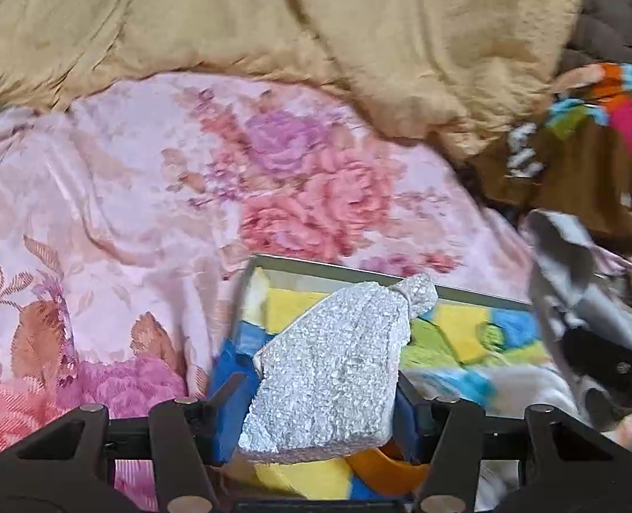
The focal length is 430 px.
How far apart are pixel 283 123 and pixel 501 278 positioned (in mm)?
369

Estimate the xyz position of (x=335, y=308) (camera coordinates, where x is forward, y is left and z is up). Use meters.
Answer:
(0.155, -0.007, -0.019)

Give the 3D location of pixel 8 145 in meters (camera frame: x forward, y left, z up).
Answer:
(0.327, 0.292, 0.110)

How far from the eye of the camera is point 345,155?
616 mm

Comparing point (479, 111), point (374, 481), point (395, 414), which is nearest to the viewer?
point (395, 414)

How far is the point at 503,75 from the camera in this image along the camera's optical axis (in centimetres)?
69.1

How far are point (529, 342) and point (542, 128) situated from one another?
0.41 meters

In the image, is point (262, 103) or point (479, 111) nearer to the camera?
point (262, 103)

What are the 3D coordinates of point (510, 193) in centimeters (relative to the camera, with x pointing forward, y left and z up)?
(63.7, -30.9, 10.3)

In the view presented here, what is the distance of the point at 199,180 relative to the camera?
1.654 ft

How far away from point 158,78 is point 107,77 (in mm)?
76

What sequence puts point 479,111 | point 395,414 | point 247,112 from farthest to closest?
point 479,111
point 247,112
point 395,414

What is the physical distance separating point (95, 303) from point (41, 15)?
0.62 meters

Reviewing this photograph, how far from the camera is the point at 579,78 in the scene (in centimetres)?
63.0

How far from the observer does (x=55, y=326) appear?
0.714 feet

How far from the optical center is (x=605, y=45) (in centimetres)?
63.0

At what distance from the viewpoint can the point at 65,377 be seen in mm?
207

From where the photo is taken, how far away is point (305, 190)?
560 millimetres

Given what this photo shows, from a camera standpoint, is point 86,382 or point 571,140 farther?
point 571,140

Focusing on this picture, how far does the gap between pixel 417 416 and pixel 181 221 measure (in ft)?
1.19

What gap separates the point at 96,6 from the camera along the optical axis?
579 millimetres

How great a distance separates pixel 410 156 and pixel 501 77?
25.6 cm
